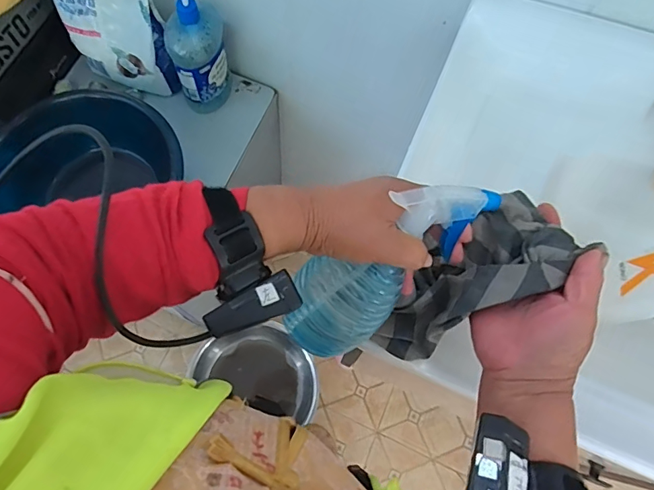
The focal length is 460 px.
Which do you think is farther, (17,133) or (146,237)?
(17,133)

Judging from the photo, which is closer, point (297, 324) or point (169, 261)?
point (169, 261)

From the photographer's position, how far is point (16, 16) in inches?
30.75

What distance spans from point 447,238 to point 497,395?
0.12 m

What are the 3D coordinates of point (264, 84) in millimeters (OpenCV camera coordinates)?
(-138, -347, 966)

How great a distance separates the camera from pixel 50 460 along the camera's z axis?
0.16 m

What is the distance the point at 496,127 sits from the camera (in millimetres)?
598

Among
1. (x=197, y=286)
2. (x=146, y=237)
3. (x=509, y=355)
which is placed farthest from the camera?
(x=509, y=355)

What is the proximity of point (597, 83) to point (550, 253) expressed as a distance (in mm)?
347

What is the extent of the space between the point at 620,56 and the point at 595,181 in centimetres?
15.6

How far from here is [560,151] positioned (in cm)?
61.3

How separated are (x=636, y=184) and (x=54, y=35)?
103.2 cm

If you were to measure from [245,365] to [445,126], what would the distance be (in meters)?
1.66

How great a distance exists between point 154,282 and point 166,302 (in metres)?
0.02

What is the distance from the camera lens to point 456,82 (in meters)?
0.58

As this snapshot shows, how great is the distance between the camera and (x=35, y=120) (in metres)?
0.74

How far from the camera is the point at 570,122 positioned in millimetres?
608

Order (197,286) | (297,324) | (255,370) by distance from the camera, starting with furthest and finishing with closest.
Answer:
(255,370)
(297,324)
(197,286)

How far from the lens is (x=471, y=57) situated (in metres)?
0.57

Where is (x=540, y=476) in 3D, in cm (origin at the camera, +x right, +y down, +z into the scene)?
(14.0, 15.2, 31.9)

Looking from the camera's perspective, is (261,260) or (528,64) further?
(528,64)

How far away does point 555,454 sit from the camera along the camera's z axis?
330 millimetres

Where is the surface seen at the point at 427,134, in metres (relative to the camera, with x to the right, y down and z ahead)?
(0.121, -0.136, 0.563)
